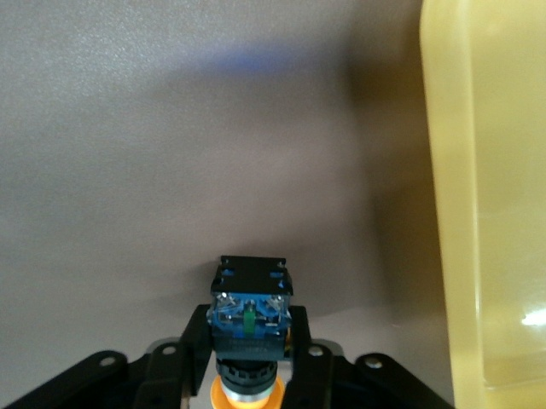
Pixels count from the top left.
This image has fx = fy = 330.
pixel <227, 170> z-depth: 0.145 m
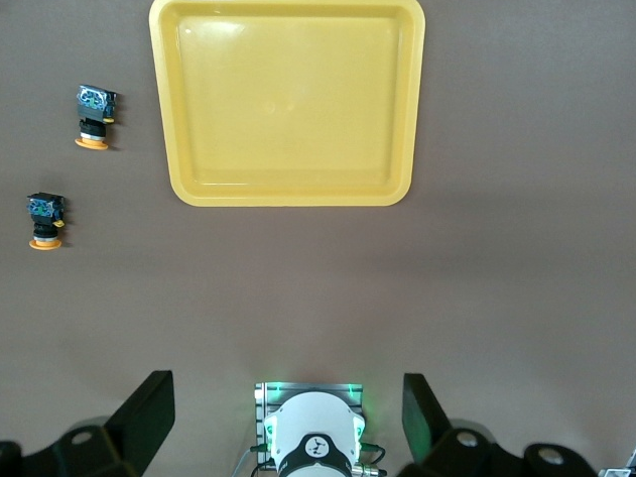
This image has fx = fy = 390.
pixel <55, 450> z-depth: 0.101 m
